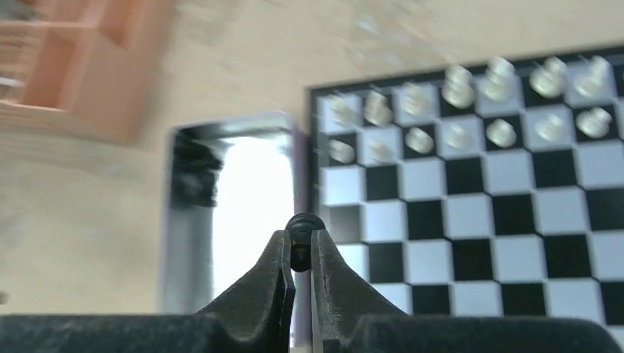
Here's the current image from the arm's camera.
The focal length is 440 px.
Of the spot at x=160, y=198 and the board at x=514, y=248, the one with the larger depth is the spot at x=160, y=198.
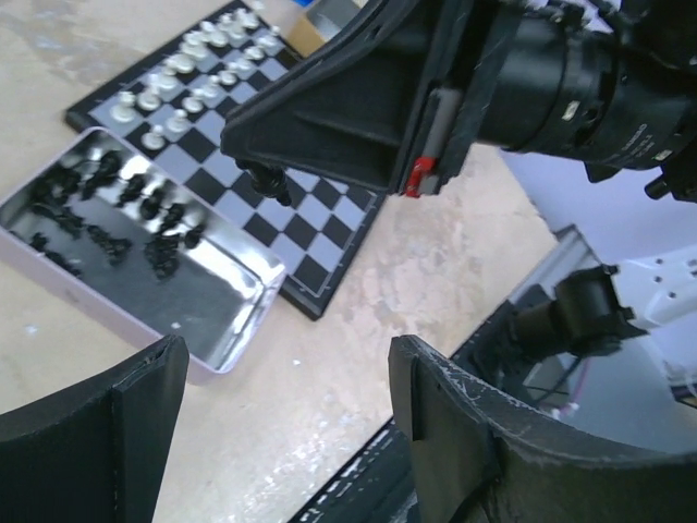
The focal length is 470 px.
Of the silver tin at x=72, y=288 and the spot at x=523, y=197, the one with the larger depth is the spot at x=523, y=197.
